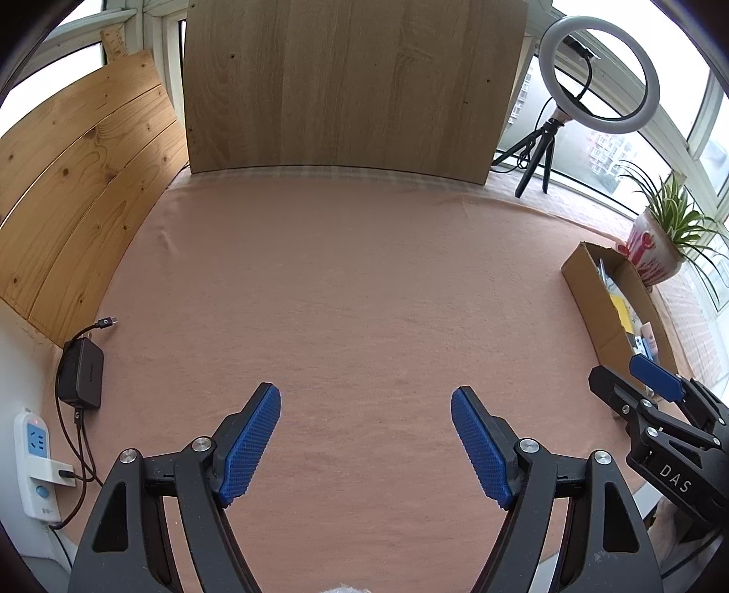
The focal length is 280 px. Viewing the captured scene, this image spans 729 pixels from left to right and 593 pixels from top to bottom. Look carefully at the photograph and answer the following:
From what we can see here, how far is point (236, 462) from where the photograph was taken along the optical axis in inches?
2.64

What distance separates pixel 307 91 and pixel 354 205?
0.682 feet

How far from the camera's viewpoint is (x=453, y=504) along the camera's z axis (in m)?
0.188

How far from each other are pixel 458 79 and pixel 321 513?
22.97 inches

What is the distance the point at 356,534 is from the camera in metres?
0.168

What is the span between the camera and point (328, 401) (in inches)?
8.93

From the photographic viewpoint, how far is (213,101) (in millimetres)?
306

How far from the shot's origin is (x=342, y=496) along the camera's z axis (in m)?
0.185

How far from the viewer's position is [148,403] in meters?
0.192

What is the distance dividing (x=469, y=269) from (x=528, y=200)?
0.321m

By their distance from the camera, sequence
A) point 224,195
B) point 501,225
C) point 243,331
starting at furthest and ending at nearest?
point 501,225, point 224,195, point 243,331

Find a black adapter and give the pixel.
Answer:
(84,374)

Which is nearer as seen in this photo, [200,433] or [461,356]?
[200,433]

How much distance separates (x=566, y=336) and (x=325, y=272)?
316 millimetres

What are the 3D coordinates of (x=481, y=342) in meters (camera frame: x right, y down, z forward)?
(0.122, 0.033, 0.279)

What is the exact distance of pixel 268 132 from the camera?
0.368 meters

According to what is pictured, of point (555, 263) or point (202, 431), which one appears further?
point (555, 263)

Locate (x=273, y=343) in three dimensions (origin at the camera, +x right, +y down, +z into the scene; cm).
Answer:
(-8.5, 2.9, 24.8)
